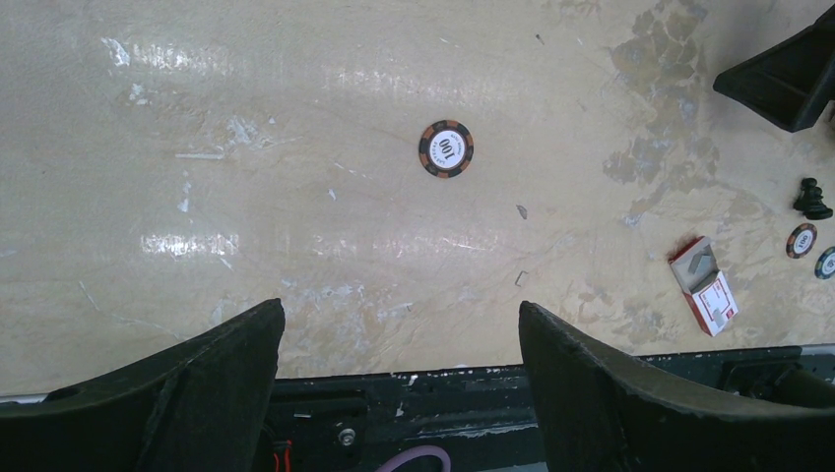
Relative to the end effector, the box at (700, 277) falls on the right.
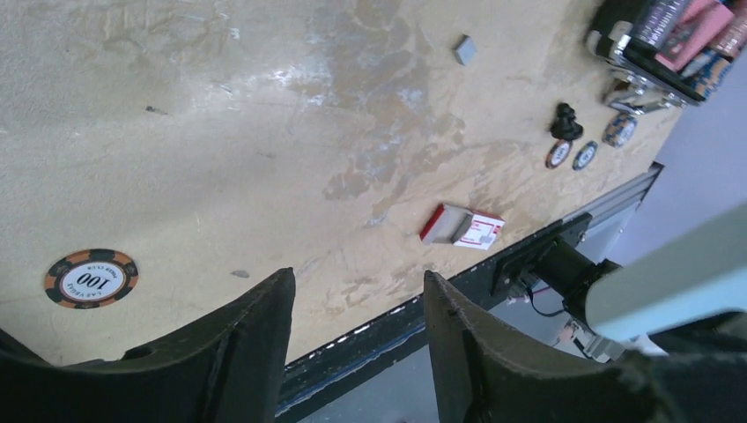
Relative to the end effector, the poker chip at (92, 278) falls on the left.
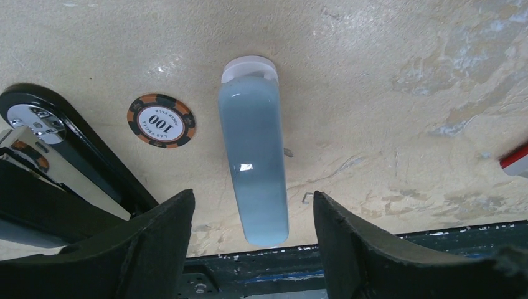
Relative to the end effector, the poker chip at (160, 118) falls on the left.
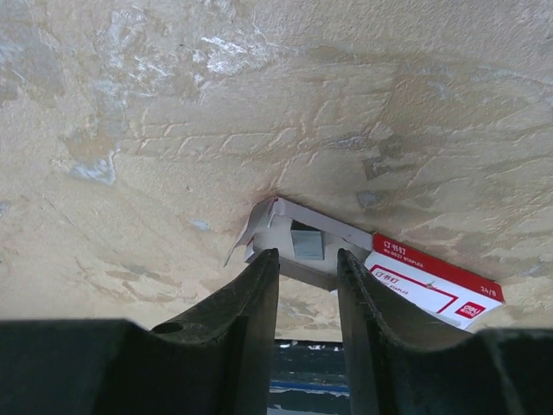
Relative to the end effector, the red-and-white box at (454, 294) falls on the right.
